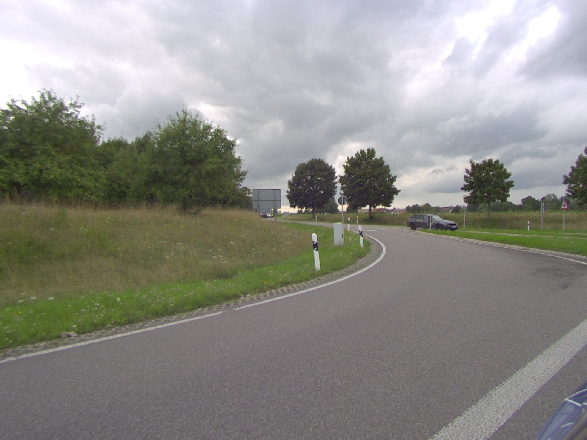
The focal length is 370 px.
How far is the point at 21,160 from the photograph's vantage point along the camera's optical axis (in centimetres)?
1728

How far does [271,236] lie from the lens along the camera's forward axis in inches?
743

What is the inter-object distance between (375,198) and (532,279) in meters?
45.3

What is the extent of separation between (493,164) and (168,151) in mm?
42823

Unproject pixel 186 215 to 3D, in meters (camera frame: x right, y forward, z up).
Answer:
(-5.45, 18.74, 0.22)

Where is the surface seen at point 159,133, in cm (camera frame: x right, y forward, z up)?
(-822, 2241, 507)

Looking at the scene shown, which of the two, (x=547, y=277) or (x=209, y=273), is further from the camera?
(x=209, y=273)

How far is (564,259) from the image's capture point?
12986 mm

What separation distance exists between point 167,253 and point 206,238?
3094 mm

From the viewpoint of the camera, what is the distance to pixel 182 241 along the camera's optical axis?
567 inches

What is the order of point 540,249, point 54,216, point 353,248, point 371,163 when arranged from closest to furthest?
1. point 54,216
2. point 353,248
3. point 540,249
4. point 371,163

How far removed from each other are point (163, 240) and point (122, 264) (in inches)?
123

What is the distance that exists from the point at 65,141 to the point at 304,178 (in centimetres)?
5367

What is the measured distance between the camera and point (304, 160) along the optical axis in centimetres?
7126

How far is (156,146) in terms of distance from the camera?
2205 centimetres

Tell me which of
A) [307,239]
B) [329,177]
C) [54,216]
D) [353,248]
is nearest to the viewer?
[54,216]

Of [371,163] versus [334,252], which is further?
[371,163]

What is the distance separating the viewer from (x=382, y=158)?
2316 inches

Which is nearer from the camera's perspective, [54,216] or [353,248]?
[54,216]

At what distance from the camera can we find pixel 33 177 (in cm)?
1628

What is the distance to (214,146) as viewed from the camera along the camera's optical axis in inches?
892

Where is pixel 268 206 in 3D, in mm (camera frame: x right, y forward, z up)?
(-2949, 43240, 1495)

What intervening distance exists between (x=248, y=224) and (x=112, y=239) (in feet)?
35.7
